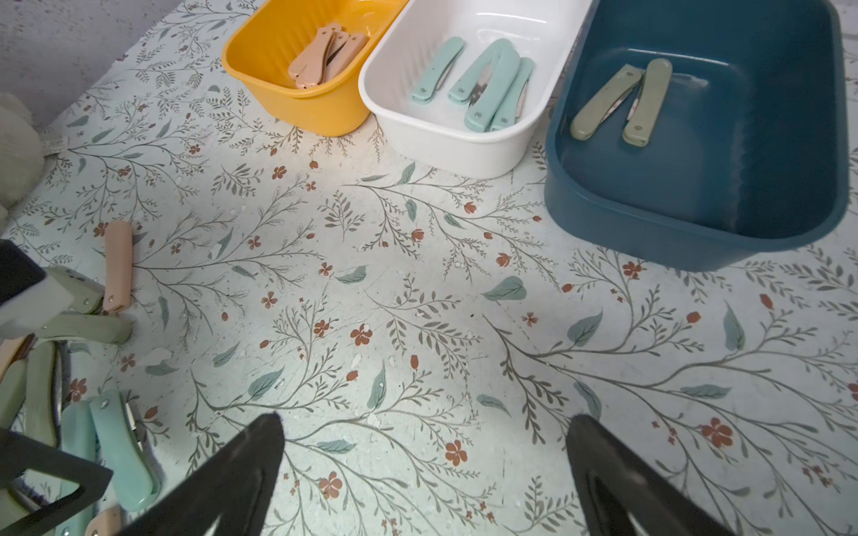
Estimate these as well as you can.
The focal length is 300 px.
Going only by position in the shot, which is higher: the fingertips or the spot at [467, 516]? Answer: the fingertips
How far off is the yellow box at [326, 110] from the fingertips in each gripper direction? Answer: left: 99 millimeters; up: 81 millimeters; forward: 263 millimeters
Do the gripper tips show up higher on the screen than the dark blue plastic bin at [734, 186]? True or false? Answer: false
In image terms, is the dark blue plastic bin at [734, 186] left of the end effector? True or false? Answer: false
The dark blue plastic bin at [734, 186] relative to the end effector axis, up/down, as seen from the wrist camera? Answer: up: 30 millimeters
